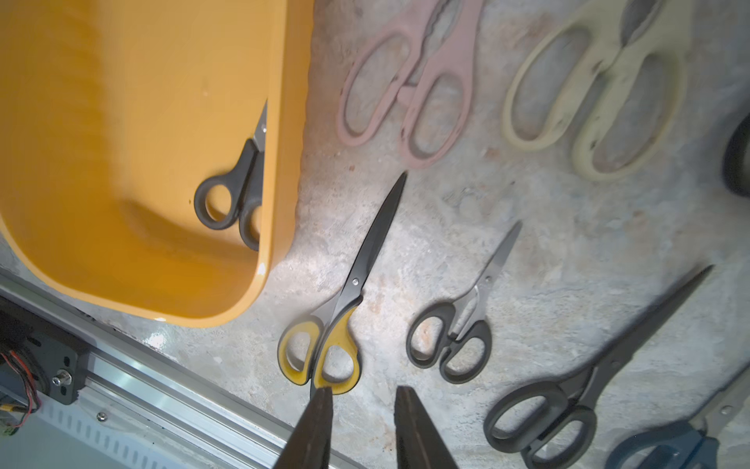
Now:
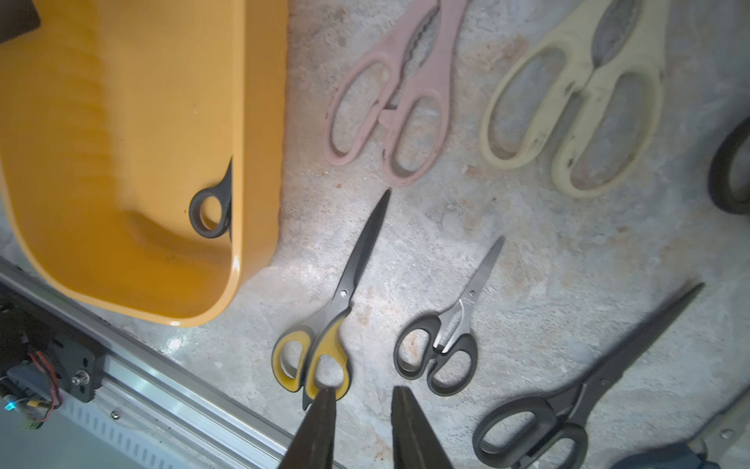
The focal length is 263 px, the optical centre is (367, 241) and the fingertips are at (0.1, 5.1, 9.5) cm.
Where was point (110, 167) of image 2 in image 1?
[105, 151]
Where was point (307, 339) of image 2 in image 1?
[316, 330]
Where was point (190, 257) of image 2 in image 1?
[194, 251]
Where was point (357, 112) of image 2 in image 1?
[373, 89]
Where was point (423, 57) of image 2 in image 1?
[446, 31]
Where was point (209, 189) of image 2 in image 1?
[218, 177]
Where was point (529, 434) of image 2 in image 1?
[540, 418]
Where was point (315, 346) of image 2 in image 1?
[324, 337]
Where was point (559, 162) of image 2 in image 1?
[581, 144]
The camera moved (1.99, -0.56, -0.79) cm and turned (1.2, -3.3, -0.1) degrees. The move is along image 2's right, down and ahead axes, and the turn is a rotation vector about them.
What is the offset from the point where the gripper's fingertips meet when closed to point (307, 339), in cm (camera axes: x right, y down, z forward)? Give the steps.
Match in image 1: (316, 330)
Lens distortion: small
Corrected for the turn = (316, 330) rotated by (-1.2, 3.3, 0.1) degrees = (331, 335)
Parallax in x = 331 − 307 = 24 px
Pixels from centre = 331 − 367 = -36 px
Depth = (focal length × move right − pixels from centre × move ahead) / parallax = (263 × 1.99 − (-36) × (-0.79)) / 24 = (523.37 − 28.44) / 24 = 494.93 / 24 = 20.6 cm
Right of the camera ≈ -4.7 cm
Down from the camera ≈ 7.2 cm
From the fingertips = (right, down, depth) − fingertips = (-4.7, 7.2, 20.6) − (0.1, 5.1, 9.5) = (-4.8, 2.1, 11.1) cm
Would closing now pinch that exact spot? no
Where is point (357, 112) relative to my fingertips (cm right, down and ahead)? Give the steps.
Match in image 1: (373, 89)
Lens distortion: small
Corrected for the turn = (373, 89) rotated by (-1.2, 3.3, 0.1) degrees = (388, 96)
Parallax in x = 388 − 357 = 31 px
Pixels from centre = 388 − 367 = 21 px
Depth = (focal length × move right − pixels from centre × move ahead) / parallax = (263 × 1.99 − 21 × (-0.79)) / 31 = (523.37 − (-16.59)) / 31 = 539.96 / 31 = 17.4 cm
Right of the camera ≈ -0.6 cm
Down from the camera ≈ -8.0 cm
From the fingertips = (right, down, depth) − fingertips = (-0.6, -8.0, 17.4) − (0.1, 5.1, 9.5) = (-0.7, -13.1, 7.9) cm
Would closing now pinch that exact spot? no
